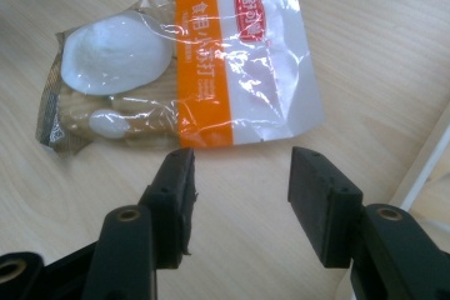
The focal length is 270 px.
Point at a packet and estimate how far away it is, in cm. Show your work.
Pixel: (186, 74)
Opposite edges: (48, 79), (311, 68)
Span in the image = √((311 - 48)² + (79 - 68)²) = 263 px
Real span ≈ 20.0 cm
Depth = focal length × real span / span in the image = 270 × 20.0 / 263 = 20.5 cm
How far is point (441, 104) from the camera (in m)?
0.19
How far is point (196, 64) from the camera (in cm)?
19.6
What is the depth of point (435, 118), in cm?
18.3
